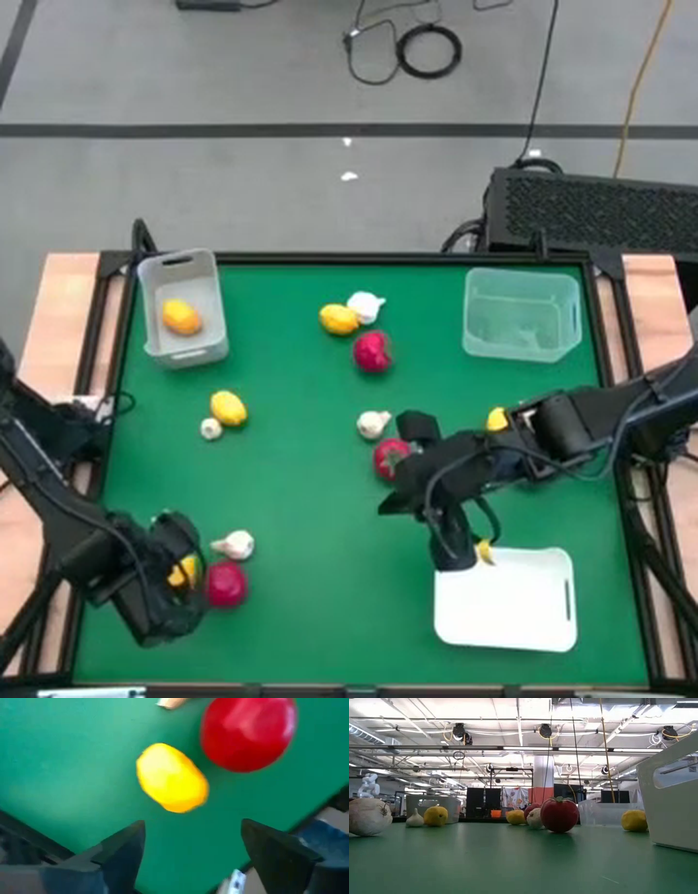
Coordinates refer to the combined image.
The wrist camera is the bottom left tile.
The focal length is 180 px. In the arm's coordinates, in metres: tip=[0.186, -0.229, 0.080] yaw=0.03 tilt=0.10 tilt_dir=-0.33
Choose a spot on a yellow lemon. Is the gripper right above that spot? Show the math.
Yellow lemon: pixel (171, 777)
Where the gripper would land: (182, 799)
Error right in the picture ≈ -0.009 m
Error up in the picture ≈ 0.020 m
Picture right, in the arm's axes = (cos(yaw), sin(yaw)) = (cos(0.03), sin(0.03)) = (1.000, 0.030)
Picture up, in the arm's axes = (-sin(yaw), cos(yaw)) = (-0.030, 1.000)
Move = error right × picture right + error up × picture up = -0.009 × (1.000, 0.030) + 0.020 × (-0.030, 1.000) = (-0.010, 0.020) m
New position = tip + move = (0.186, -0.229) + (-0.010, 0.020) = (0.176, -0.209) m
Length of the move = √((-0.010)² + 0.020²) = 0.022 m
Lined up (within 0.02 m)? 0.022 ≥ 0.02, so no
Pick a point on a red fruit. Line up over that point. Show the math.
Red fruit: pixel (248, 731)
Where the gripper would land: (182, 799)
Error right in the picture ≈ 0.042 m
Error up in the picture ≈ 0.057 m
Picture right, in the arm's axes = (cos(yaw), sin(yaw)) = (cos(0.03), sin(0.03)) = (1.000, 0.030)
Picture up, in the arm's axes = (-sin(yaw), cos(yaw)) = (-0.030, 1.000)
Move = error right × picture right + error up × picture up = 0.042 × (1.000, 0.030) + 0.057 × (-0.030, 1.000) = (0.040, 0.058) m
New position = tip + move = (0.186, -0.229) + (0.040, 0.058) = (0.226, -0.171) m
Length of the move = √(0.040² + 0.058²) = 0.070 m
Lined up to begin with (within 0.02 m)? 0.070 ≥ 0.02, so no
